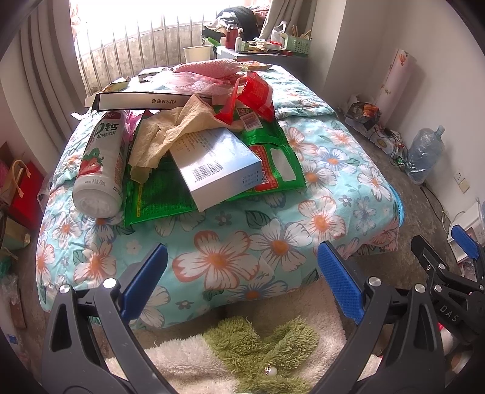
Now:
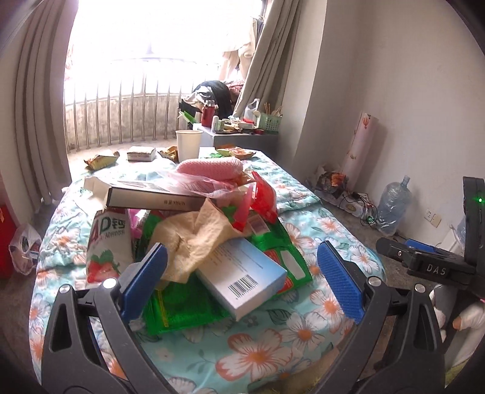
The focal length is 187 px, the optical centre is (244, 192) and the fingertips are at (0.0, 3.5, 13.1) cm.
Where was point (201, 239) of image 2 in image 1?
[177, 126]
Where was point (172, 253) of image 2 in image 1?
[149, 141]
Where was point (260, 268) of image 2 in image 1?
[231, 155]
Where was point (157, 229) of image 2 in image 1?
[142, 125]
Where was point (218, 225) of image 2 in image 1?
[195, 112]
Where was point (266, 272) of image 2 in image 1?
[236, 159]
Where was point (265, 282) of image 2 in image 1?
[231, 169]
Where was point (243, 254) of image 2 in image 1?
[219, 142]
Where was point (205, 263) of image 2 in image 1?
[179, 150]
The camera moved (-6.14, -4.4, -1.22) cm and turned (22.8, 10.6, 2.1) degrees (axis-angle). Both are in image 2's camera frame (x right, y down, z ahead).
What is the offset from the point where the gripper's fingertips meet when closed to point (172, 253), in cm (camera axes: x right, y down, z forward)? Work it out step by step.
Same point in image 1: (149, 141)
Lens distortion: too large to triangulate
Depth ≈ 17.4 cm
Right of the camera ≈ -7.3 cm
Down from the camera ≈ 6.2 cm
From the fingertips = (right, down, depth) − fingertips = (-7.3, 6.2, 17.4) − (0.0, 3.5, 13.1) = (-7.3, 2.7, 4.3) cm
Between the fingers? no
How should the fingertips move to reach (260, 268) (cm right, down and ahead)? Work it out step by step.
Same point in image 1: (231, 155)
Lens distortion: small
Without the rotation = (231, 155) rotated by (-22.8, -10.6, -2.1) degrees = (195, 232)
Disparity in x = 195 − 260 = -65 px
Pixels from centre = 195 − 244 = -49 px
Depth = (focal length × move right − pixels from centre × move ahead) ÷ disparity = (187 × (-6.14) − (-49) × (-1.22)) ÷ (-65) = (-1148.18 − 59.78) ÷ (-65) = -1207.96 ÷ (-65) = 18.6 cm
Right of the camera ≈ 1.7 cm
Down from the camera ≈ 8.1 cm
From the fingertips = (right, down, depth) − fingertips = (1.7, 8.1, 18.6) − (0.0, 3.5, 13.1) = (1.7, 4.6, 5.5) cm
Between the fingers? no
